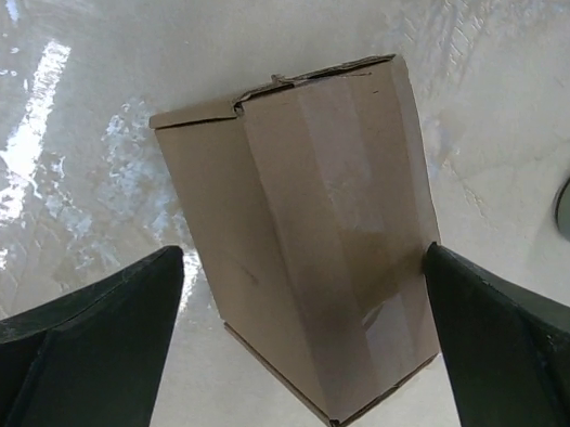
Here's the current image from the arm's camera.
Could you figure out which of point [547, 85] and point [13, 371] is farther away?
point [547, 85]

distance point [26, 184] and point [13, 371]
16.9cm

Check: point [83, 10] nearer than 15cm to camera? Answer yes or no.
no

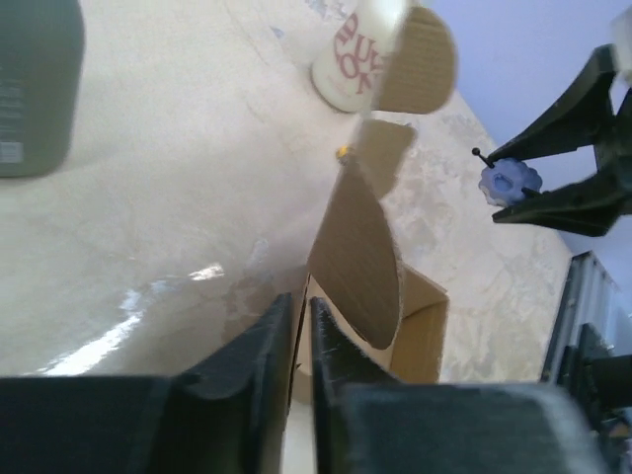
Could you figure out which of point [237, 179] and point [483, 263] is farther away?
point [483, 263]

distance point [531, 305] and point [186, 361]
47.7cm

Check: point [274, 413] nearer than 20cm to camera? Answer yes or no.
yes

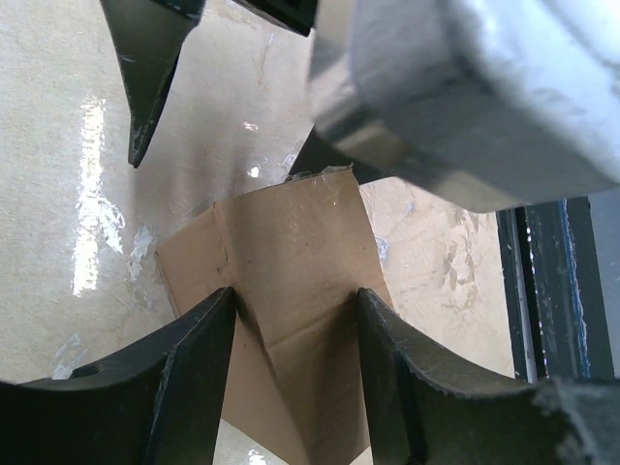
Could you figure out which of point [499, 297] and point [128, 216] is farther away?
point [499, 297]

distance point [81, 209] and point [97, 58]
9.0cm

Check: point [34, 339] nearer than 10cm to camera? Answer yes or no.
no

